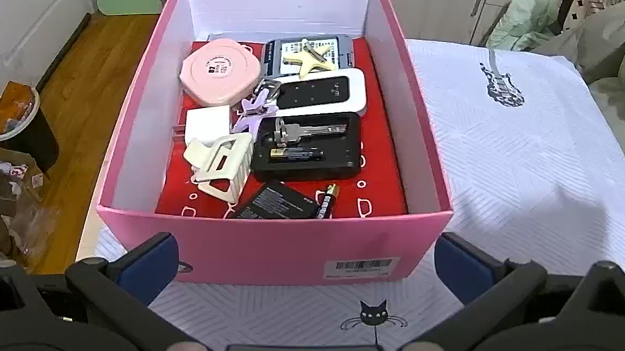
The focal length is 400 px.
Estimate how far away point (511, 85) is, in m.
0.46
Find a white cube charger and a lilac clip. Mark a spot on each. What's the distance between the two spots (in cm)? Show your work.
White cube charger: pixel (206, 128), depth ≈ 35.3 cm
Lilac clip: pixel (256, 109), depth ≈ 36.5 cm
Gap in the image plane ≈ 4.7 cm
Depth gap = 36.5 - 35.3 = 1.2 cm
Distance = sqrt(gap in the image plane^2 + depth gap^2) = sqrt(4.7^2 + 1.2^2) = 4.9 cm
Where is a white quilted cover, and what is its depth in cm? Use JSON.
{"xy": [512, 144], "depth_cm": 39.5}
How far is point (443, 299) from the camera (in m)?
0.29
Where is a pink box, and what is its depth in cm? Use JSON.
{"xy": [275, 241], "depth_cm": 22.7}
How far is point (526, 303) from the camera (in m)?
0.07
